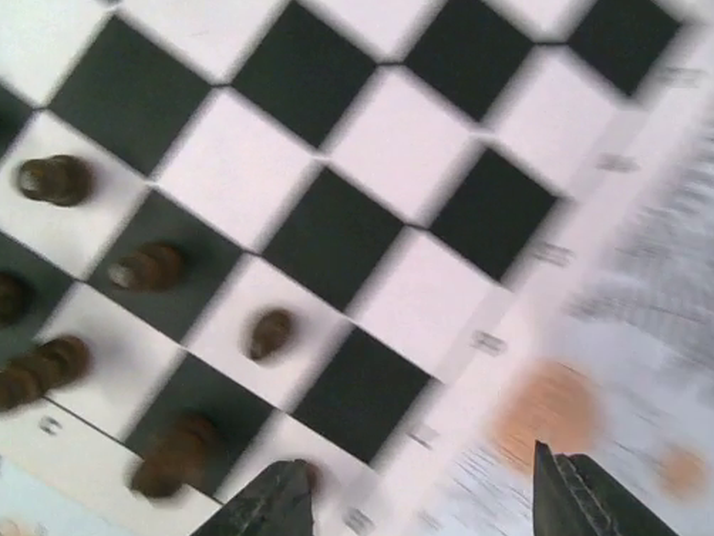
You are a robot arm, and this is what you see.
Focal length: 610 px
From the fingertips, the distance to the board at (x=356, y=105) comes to thirteen centimetres.
